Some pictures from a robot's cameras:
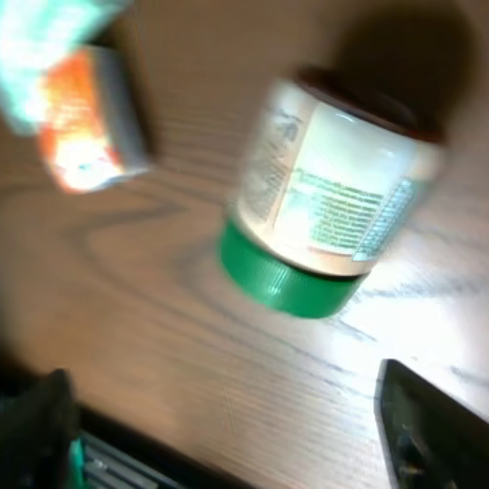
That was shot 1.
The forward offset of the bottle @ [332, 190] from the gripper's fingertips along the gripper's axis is 74 mm.
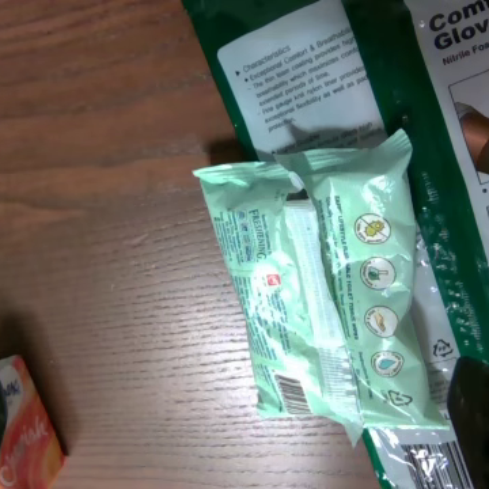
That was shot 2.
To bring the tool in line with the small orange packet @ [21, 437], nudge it left.
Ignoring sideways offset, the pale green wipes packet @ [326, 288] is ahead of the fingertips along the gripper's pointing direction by 78 mm.
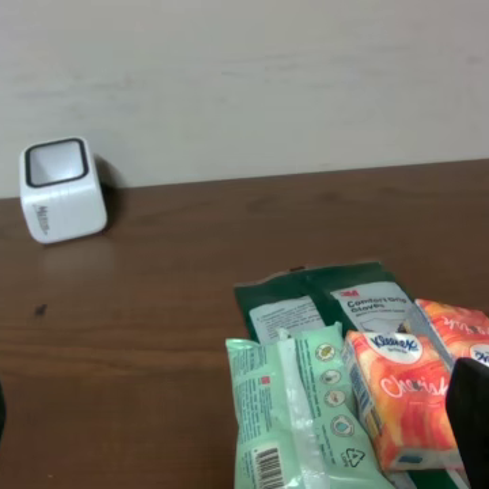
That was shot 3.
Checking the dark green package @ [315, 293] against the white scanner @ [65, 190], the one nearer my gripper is the dark green package.
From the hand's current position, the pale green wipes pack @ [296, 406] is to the right.
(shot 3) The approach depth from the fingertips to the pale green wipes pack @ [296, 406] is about 121 mm.
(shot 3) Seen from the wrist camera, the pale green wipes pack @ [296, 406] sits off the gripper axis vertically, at 122 mm down.
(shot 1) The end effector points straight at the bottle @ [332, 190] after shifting 39 mm right and 24 mm up.
